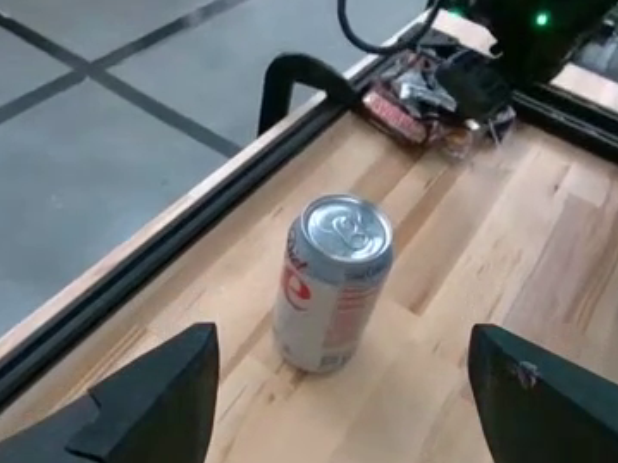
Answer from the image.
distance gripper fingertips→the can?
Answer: Around 8.2 inches.
